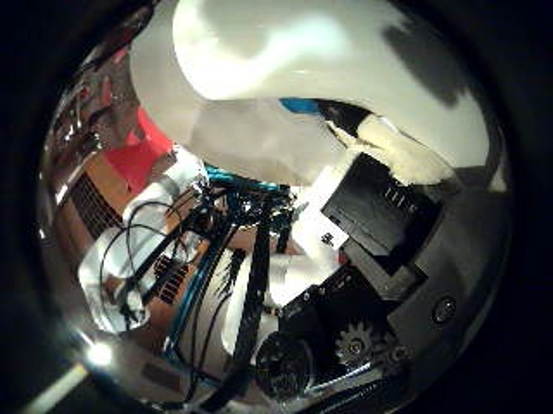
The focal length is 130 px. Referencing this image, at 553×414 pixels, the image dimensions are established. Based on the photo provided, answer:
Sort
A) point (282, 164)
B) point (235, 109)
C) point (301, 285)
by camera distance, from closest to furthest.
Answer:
point (301, 285)
point (235, 109)
point (282, 164)

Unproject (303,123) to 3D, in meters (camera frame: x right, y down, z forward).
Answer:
(0.051, -0.148, 0.215)

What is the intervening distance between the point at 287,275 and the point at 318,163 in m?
0.225

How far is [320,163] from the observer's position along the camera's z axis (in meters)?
0.265

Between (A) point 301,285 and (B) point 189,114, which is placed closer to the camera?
(A) point 301,285

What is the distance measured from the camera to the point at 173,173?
0.355m

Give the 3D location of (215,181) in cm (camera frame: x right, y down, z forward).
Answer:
(-24.3, -8.7, 49.8)

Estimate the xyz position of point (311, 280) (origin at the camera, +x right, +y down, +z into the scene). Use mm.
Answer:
(54, 114, 172)

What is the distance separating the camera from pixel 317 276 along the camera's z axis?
0.173 metres

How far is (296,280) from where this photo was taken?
0.585 ft

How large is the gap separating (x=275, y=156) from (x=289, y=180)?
6.9 cm

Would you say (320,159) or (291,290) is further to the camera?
(320,159)

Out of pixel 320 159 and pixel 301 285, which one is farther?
pixel 320 159

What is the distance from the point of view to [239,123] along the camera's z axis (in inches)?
9.41

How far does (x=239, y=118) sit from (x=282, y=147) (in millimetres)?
108

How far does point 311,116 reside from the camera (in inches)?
7.97

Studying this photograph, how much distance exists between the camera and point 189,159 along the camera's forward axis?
1.323ft

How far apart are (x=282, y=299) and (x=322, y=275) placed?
7.2 centimetres

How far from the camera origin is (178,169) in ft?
1.217

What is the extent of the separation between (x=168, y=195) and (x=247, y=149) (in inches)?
11.29

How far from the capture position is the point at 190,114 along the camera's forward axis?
0.236m

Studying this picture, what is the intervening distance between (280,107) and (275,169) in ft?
0.449

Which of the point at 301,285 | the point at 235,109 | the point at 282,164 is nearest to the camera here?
the point at 301,285
